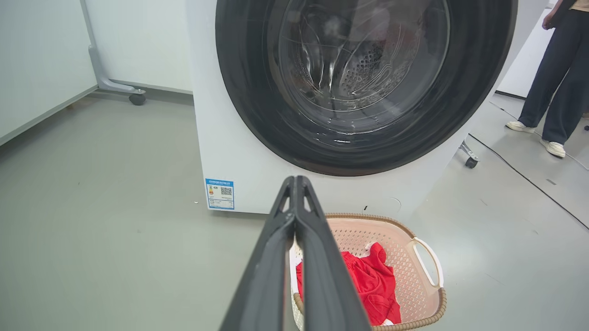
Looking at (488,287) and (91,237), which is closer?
(91,237)

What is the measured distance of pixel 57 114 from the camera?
0.857 meters

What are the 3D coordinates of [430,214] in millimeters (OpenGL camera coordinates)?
(512, -148, -840)

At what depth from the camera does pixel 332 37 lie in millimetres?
402

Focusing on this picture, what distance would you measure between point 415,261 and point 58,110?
133.4 centimetres

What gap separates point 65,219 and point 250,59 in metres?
0.613

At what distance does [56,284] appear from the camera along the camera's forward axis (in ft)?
1.386

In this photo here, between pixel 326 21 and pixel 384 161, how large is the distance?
0.964ft

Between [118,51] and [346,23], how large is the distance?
112.3 centimetres

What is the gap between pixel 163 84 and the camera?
3.560 feet

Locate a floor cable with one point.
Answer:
[528, 179]

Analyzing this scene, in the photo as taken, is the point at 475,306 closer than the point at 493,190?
Yes

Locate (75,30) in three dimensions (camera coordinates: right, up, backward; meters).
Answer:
(-0.875, 0.579, -0.823)

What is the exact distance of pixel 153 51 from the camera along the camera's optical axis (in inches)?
38.90

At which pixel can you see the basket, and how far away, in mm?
(409, 258), 513 mm

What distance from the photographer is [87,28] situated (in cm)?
88.2

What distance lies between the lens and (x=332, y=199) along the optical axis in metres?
0.606

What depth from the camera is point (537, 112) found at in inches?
60.79
